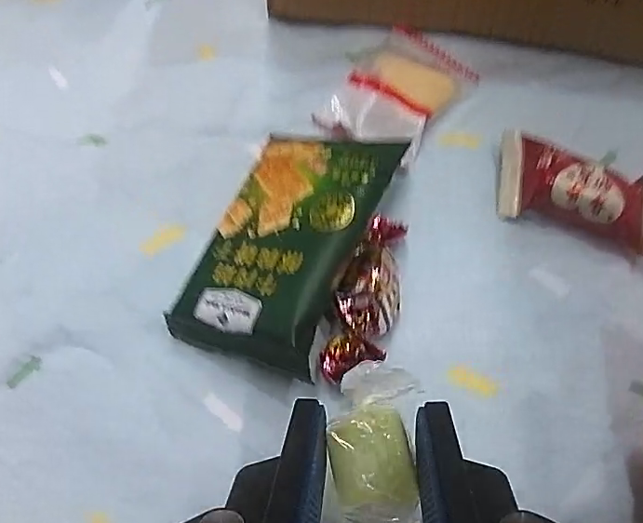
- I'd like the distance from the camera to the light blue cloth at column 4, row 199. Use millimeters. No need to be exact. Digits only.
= 200
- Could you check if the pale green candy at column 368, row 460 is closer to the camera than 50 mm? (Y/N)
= N
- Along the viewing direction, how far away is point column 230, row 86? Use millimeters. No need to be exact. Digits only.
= 225
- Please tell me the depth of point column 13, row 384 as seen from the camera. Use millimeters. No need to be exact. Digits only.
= 167
